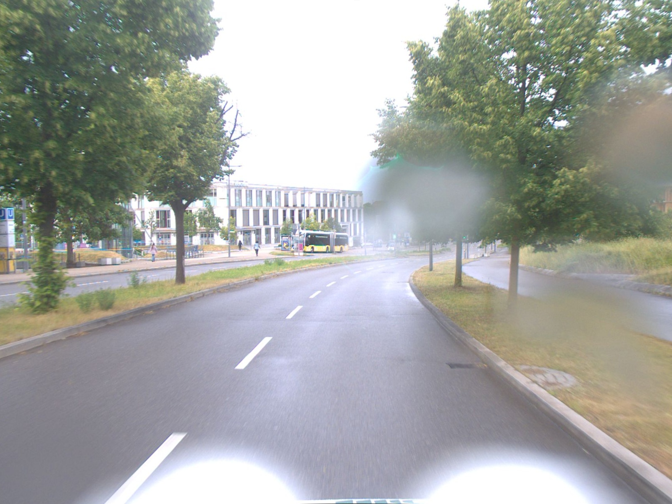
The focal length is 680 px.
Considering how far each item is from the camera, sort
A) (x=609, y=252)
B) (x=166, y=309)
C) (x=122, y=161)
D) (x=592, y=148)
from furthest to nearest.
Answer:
(x=609, y=252)
(x=166, y=309)
(x=122, y=161)
(x=592, y=148)

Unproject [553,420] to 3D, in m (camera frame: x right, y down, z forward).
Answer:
(1.95, 1.44, 6.04)

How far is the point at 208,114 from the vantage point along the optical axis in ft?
75.7

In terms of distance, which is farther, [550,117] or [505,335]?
[550,117]

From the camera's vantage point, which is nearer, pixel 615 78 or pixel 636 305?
pixel 615 78

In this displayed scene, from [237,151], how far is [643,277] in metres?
14.2

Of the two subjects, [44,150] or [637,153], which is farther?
[44,150]

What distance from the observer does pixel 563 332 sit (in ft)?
36.8

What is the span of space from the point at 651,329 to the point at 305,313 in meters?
7.51

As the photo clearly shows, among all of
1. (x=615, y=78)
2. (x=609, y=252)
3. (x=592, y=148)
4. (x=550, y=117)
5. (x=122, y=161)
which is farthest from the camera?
(x=609, y=252)

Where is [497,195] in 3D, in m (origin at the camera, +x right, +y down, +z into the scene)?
(3.11, -1.04, 13.02)

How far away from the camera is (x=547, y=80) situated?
37.6ft

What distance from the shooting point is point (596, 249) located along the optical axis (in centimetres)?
2909

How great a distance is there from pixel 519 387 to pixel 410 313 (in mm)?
8547

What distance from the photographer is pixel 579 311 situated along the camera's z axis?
46.5ft

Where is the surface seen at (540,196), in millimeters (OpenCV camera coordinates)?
(3603, -935, 11857)

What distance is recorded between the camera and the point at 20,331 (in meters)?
10.8

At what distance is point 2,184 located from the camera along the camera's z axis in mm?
12887

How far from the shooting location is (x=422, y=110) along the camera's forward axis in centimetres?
1298

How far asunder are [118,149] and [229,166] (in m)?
10.3

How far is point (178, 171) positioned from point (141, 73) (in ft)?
28.4

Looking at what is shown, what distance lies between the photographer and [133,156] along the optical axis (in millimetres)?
13150

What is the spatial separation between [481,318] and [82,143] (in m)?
8.30
